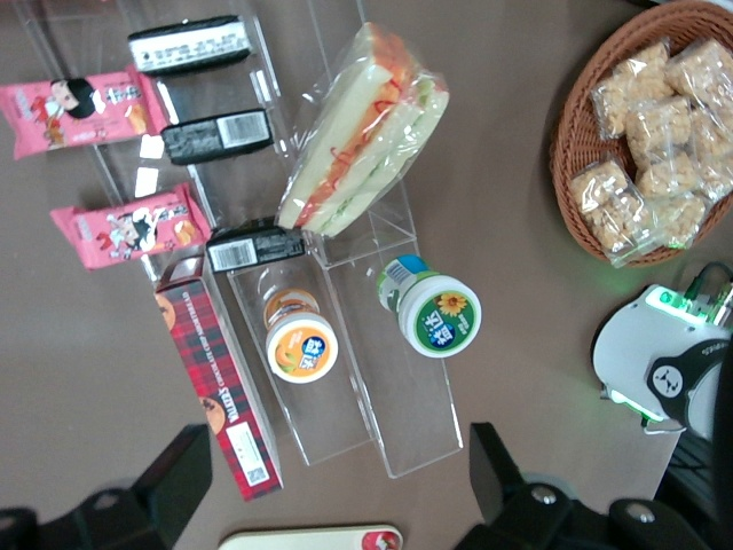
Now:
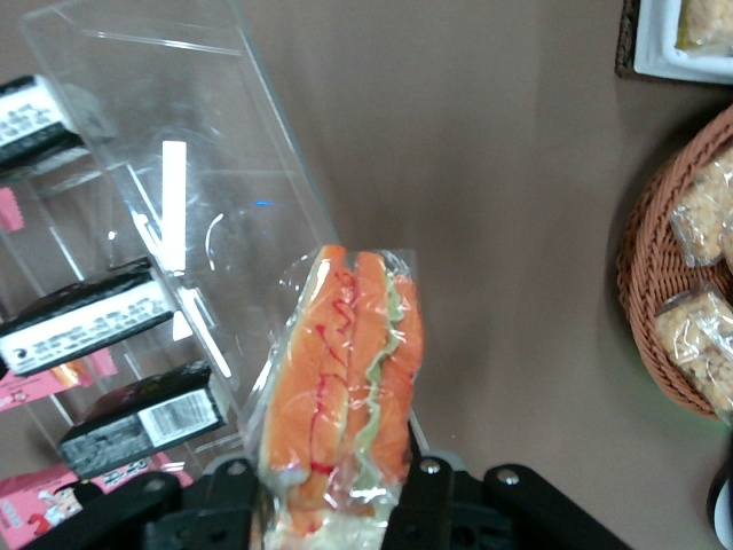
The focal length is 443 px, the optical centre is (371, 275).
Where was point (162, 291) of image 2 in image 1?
[244, 31]
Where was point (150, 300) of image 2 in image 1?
[236, 36]
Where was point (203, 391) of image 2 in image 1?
[262, 113]
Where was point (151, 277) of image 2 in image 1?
[239, 20]
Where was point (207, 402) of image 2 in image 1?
[264, 122]
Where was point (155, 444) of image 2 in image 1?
[225, 145]
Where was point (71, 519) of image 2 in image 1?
on the gripper
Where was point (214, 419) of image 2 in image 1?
[267, 136]
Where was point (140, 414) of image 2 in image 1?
[218, 121]
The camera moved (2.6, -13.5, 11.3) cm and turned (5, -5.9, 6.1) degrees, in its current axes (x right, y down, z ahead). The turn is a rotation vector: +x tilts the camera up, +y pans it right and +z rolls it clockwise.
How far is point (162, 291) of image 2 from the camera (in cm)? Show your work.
Match in image 1: (244, 31)
Lens distortion: small
Without the rotation = (244, 31) rotated by (-5, 5.9, -6.1) degrees = (275, 96)
Parallax in y = 96 - 291 = -195 px
Pixels from centre = 96 - 275 = -179 px
Depth = (focal length * move down - pixels from centre * move ahead) / parallax = (443 * (-13.5) - (-179) * 11.3) / (-195) = (-5980.5 - (-2022.7)) / (-195) = -3957.8 / (-195) = 20.3 cm
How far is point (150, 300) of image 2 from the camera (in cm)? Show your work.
Match in image 1: (236, 36)
Lens distortion: small
Without the rotation = (236, 36) rotated by (-5, 5.9, -6.1) degrees = (268, 101)
Parallax in y = 101 - 300 = -199 px
Pixels from centre = 101 - 275 = -174 px
Depth = (focal length * move down - pixels from centre * move ahead) / parallax = (443 * (-13.5) - (-174) * 11.3) / (-199) = (-5980.5 - (-1966.2)) / (-199) = -4014.3 / (-199) = 20.2 cm
